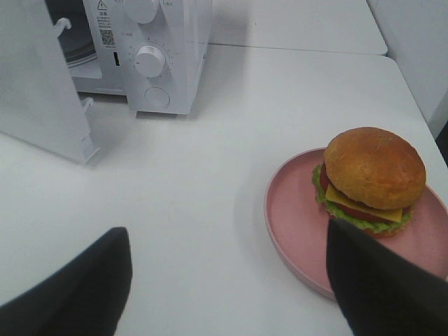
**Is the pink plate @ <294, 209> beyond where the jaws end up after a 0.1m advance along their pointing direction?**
yes

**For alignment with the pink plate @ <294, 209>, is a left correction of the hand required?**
no

